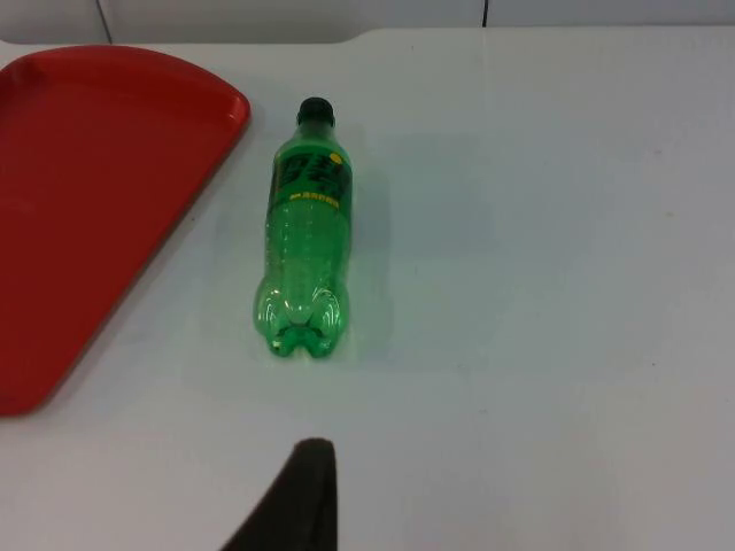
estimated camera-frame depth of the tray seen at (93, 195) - 57.3 cm
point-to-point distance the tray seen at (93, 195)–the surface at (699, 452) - 48.0 cm
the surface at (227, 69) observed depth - 69.0 cm
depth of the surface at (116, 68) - 66.0 cm
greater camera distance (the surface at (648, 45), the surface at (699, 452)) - the surface at (648, 45)
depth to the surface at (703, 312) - 48.4 cm
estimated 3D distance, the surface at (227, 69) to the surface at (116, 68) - 10.3 cm
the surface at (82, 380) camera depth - 46.3 cm
